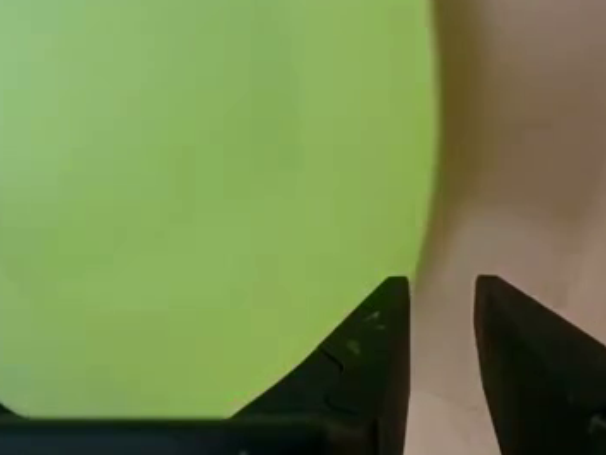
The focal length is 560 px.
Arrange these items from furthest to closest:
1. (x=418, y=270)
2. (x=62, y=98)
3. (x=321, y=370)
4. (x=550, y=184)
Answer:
(x=62, y=98) > (x=418, y=270) > (x=550, y=184) > (x=321, y=370)

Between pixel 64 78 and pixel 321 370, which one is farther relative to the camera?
pixel 64 78

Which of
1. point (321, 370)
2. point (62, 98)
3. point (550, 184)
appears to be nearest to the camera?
point (321, 370)

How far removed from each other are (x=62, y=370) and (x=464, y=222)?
16.3 centimetres

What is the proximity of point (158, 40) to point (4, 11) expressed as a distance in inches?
2.10

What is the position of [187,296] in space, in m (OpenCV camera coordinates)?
(-0.036, 0.022, 0.187)

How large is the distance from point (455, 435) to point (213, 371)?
0.081 m

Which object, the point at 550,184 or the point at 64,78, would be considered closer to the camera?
the point at 550,184

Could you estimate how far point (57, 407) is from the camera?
230mm

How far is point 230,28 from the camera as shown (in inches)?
5.75

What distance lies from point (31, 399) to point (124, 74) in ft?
0.454

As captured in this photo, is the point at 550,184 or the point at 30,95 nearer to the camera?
the point at 550,184

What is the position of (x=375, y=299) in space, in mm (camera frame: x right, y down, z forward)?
(12, 12, 92)

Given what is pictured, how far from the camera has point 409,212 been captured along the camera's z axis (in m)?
0.141

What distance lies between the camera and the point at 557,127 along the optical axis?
0.121 metres

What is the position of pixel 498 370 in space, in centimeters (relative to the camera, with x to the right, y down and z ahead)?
(3.1, 2.3, 8.5)

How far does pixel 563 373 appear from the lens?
63 mm

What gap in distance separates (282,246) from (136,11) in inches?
2.95

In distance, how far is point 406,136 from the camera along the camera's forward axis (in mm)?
135

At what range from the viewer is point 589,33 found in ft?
0.362

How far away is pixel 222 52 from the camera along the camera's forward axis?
149 millimetres

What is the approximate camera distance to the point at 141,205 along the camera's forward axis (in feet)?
0.594

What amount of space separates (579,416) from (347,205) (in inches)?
3.85
